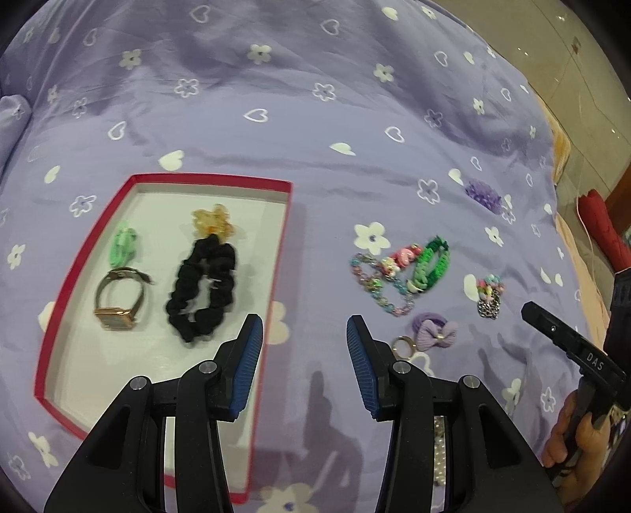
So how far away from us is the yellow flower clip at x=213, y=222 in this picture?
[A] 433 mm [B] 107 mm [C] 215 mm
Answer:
[C]
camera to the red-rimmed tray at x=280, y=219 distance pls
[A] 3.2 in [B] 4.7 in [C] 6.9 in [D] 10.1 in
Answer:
[D]
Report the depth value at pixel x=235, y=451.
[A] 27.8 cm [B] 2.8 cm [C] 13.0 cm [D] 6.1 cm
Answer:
[C]
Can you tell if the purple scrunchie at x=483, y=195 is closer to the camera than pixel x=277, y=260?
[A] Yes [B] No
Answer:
[B]
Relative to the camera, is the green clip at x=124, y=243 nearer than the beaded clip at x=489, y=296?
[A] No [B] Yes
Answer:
[B]
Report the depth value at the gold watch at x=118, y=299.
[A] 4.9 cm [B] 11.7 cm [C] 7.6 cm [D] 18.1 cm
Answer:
[D]
